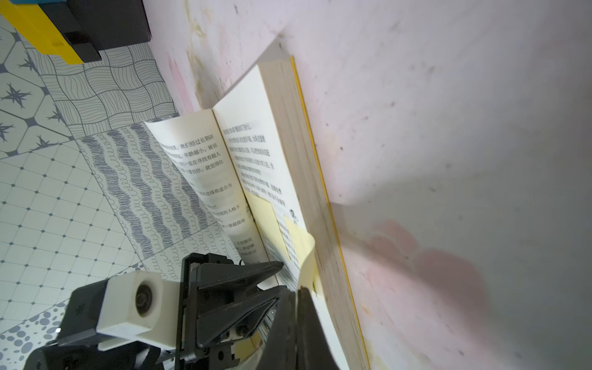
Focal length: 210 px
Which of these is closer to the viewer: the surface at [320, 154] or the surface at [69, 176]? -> surface at [320, 154]
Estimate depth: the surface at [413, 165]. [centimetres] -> 6.5
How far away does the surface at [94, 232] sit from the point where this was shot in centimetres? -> 57.1
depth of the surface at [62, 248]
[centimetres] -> 54.1
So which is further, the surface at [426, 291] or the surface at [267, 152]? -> surface at [267, 152]
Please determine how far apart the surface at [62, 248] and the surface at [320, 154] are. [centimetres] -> 77.7
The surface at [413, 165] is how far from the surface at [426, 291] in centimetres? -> 4.9
